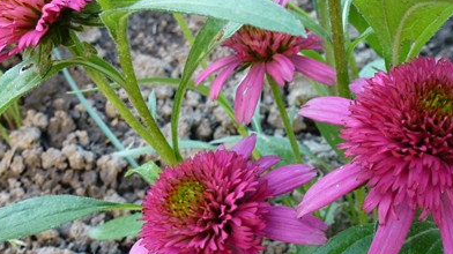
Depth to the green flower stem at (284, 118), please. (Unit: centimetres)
It's 46 centimetres away.

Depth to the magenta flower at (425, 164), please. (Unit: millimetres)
337 millimetres or so.

